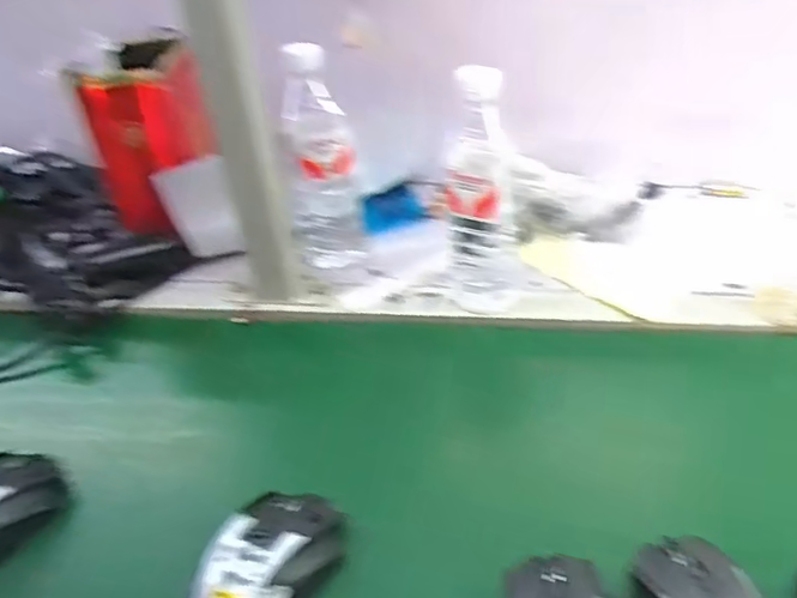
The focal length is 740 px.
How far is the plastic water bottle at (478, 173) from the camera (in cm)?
66.4
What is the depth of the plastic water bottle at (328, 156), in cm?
74.3
